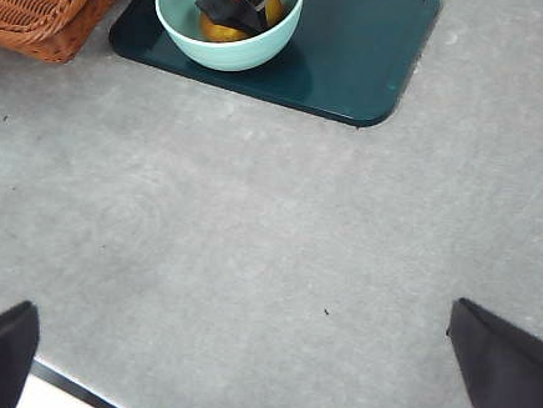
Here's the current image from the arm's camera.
Is the teal bowl at <208, 49> located at the right of the gripper, in this picture? True or false?
=> False.
Is the dark teal plate at <360, 49> located at the right of the gripper, in this picture? True or false?
=> True.
what's the forward distance to the dark teal plate at <360, 49> from the fingertips along the approach axis
A rough figure will do.
=> About 374 mm.
Checking: how far is the teal bowl at <208, 49> from my camera right now? A rough figure will do.
=> About 423 mm.
